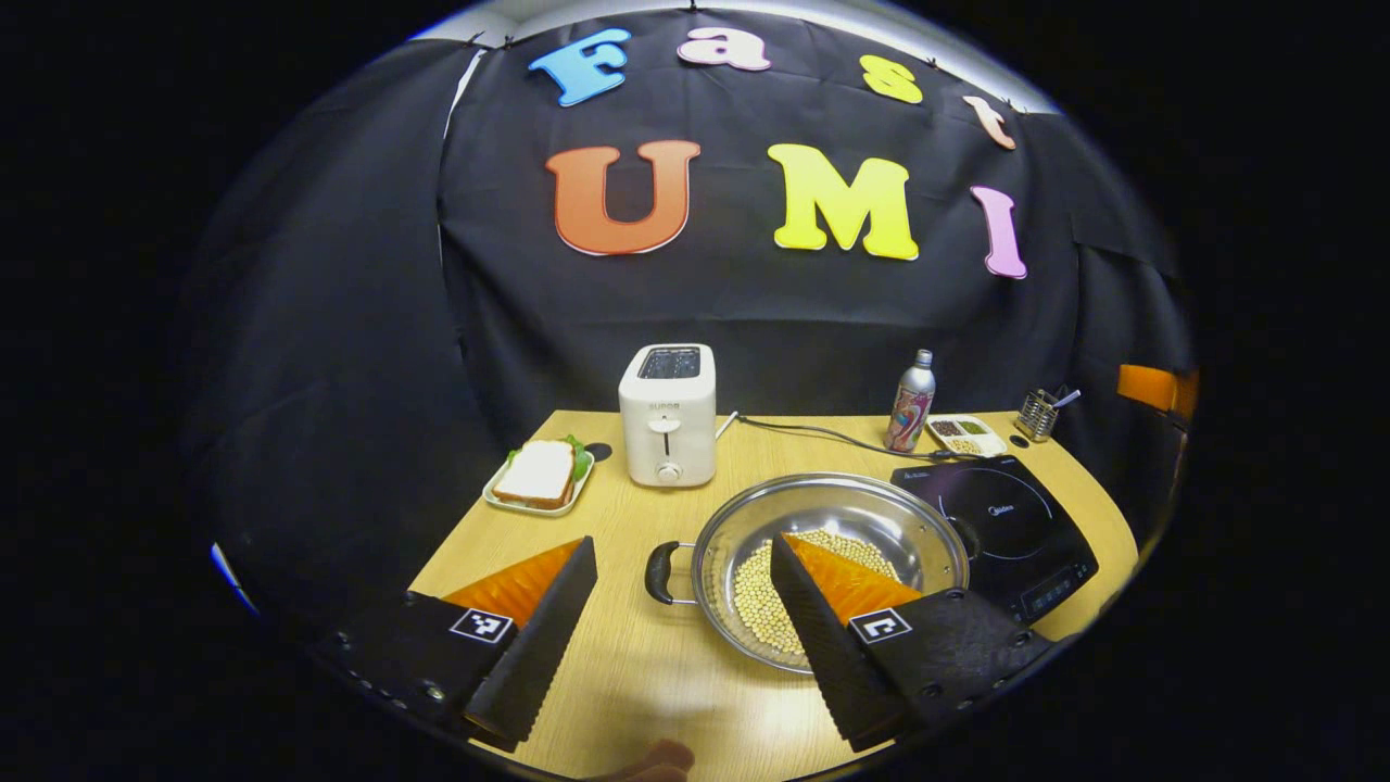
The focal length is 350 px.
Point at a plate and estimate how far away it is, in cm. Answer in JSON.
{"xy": [508, 506], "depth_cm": 37.8}
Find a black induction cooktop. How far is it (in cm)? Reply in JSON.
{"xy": [982, 481], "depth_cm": 36.5}
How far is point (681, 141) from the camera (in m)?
0.547
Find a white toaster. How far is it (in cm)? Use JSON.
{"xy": [668, 378], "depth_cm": 43.9}
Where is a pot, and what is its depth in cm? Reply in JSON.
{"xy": [851, 506], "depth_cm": 34.1}
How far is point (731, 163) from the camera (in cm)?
57.3
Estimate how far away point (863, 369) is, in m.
0.746
